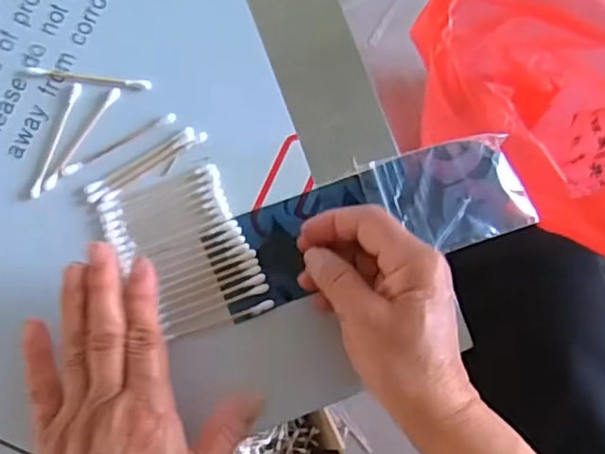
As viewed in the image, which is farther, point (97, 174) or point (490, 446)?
point (97, 174)

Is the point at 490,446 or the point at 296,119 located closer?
the point at 490,446

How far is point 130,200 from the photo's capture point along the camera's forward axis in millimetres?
364

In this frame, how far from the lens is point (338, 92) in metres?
0.384

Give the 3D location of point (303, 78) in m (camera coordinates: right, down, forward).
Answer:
(0.001, -0.094, 0.384)

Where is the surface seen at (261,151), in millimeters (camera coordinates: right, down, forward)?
(-25, -47, 376)

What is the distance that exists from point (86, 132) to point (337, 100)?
156mm

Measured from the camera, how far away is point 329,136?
38.1cm

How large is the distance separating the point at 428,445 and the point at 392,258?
0.090 m

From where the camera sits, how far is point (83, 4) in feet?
1.243

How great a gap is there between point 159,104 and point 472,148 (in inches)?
7.82

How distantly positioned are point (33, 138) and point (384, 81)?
0.592 meters

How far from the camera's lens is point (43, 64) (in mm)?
373

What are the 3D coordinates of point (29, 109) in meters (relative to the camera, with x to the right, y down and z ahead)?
(-0.165, -0.071, 0.368)

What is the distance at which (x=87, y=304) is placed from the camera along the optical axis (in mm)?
318

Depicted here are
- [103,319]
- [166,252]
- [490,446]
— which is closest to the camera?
[490,446]

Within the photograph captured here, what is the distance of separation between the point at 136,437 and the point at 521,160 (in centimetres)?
44.1

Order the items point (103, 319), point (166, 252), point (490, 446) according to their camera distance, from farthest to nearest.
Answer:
point (166, 252) → point (103, 319) → point (490, 446)

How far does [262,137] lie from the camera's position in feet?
1.237

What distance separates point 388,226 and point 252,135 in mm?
114

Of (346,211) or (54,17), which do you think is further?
(54,17)

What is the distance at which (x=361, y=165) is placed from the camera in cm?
37.8

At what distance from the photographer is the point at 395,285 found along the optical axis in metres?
0.301
